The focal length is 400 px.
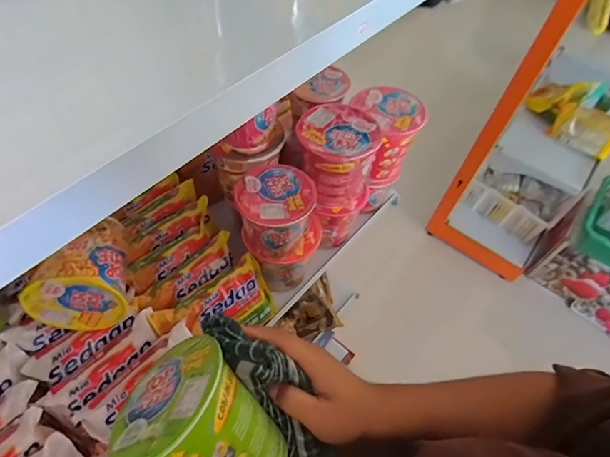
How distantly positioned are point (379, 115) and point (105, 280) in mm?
395

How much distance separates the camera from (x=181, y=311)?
19.08 inches

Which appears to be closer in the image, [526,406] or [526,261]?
[526,406]

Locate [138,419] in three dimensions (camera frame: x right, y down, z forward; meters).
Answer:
(-0.126, 0.143, 0.296)

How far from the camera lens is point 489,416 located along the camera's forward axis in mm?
358

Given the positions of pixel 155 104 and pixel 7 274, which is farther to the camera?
pixel 155 104

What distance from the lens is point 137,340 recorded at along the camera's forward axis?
46.3cm

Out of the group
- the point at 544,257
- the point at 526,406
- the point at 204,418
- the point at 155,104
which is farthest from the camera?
the point at 544,257

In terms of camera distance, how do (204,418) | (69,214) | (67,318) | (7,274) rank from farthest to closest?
(67,318) > (204,418) > (69,214) > (7,274)

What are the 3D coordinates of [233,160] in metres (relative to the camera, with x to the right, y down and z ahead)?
(-0.091, -0.086, 0.496)

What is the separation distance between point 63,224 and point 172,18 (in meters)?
0.400

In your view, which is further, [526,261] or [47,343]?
[526,261]

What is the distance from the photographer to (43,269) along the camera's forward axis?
0.410 meters

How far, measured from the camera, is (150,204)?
575 millimetres

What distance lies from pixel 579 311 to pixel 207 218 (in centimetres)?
161.5

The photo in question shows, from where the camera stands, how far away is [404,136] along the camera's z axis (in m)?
0.541

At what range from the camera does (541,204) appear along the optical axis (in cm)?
165.6

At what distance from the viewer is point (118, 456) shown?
0.273 meters

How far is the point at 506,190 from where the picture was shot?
5.761 feet

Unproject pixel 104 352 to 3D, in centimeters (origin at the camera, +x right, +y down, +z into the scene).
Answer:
(-23.4, 14.4, 45.4)

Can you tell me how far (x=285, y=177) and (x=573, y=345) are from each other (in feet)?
5.715

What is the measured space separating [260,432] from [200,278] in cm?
25.4
